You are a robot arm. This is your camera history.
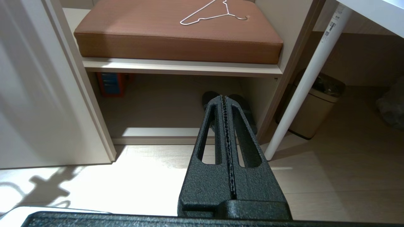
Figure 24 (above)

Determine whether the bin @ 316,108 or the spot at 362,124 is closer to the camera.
The bin @ 316,108
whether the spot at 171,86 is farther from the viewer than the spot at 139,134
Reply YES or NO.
YES
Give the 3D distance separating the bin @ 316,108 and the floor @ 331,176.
12.6 inches
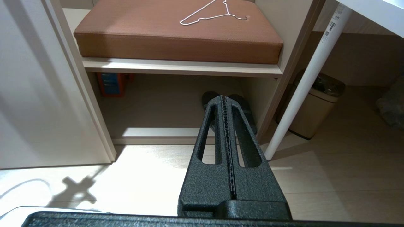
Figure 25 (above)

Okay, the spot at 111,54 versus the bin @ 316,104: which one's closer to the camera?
The spot at 111,54
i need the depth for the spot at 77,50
21.9 inches
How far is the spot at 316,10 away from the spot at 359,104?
40.4 inches
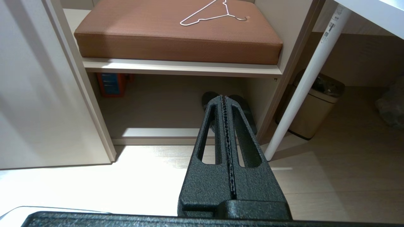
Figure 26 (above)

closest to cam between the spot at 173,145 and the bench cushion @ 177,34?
The bench cushion @ 177,34
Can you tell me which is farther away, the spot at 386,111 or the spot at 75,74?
The spot at 386,111
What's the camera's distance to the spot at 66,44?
20.2 inches
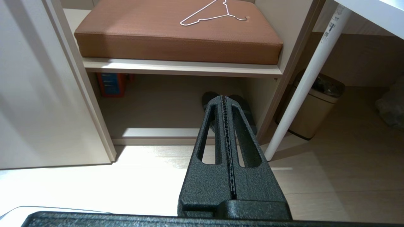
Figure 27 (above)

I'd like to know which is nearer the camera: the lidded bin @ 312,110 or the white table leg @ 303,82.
The white table leg
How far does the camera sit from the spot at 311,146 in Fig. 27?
41.0 inches
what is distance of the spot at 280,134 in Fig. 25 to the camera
32.1 inches
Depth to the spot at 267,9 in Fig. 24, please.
33.2 inches
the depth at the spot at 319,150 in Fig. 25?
40.4 inches
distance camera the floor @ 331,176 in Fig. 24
36.5 inches
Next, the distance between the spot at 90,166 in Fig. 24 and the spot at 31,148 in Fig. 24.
8.6 inches
